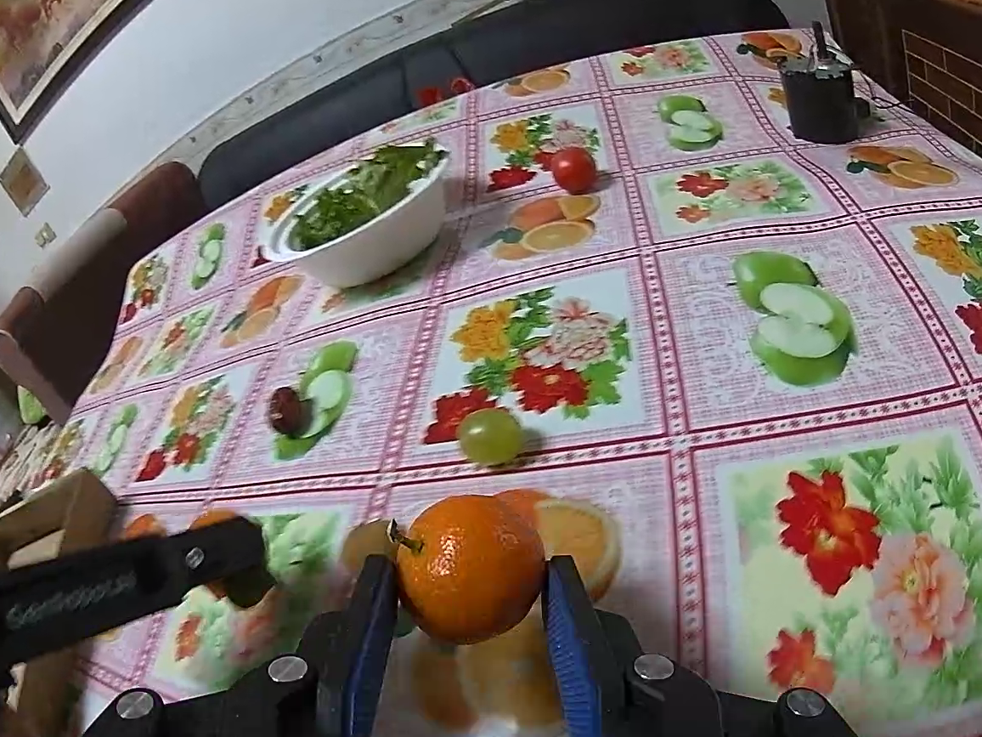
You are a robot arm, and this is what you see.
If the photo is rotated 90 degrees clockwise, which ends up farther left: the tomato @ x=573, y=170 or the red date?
the red date
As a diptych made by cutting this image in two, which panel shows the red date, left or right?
left
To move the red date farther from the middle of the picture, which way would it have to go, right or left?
left
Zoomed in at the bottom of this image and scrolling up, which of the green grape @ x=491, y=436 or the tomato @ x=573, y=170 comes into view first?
the green grape
